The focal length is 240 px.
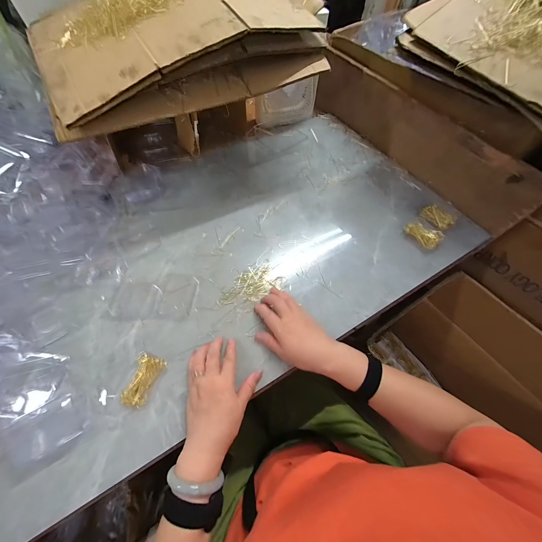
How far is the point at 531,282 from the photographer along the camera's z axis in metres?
0.58

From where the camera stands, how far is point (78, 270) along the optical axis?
45.0cm

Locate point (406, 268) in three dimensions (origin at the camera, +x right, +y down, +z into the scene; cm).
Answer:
(28.4, -0.6, 50.8)

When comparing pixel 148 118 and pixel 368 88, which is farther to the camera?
pixel 368 88

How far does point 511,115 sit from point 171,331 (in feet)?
2.36

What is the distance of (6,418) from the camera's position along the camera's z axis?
1.069 ft

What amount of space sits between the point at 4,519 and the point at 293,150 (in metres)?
0.87

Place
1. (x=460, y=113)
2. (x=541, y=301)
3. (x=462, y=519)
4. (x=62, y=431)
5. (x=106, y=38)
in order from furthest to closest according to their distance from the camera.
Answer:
(x=541, y=301), (x=460, y=113), (x=106, y=38), (x=62, y=431), (x=462, y=519)

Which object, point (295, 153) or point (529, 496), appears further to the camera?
point (295, 153)

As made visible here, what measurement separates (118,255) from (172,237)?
0.358ft

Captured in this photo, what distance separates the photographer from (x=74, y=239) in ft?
1.53

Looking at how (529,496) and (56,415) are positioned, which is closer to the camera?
(529,496)

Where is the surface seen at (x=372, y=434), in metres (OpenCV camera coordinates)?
(0.204, 0.329, 0.488)

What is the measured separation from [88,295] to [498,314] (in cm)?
88.8

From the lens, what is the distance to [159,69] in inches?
15.01

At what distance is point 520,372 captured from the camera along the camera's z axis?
600mm

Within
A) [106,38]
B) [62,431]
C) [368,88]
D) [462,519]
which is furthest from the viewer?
[368,88]

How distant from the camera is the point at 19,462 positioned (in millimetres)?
318

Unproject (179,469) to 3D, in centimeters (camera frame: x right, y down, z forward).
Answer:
(-10.9, 23.8, 29.0)

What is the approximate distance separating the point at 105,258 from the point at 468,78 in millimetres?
760

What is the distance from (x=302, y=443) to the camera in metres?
0.45

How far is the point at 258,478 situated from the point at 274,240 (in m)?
0.43

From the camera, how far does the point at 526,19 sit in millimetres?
420
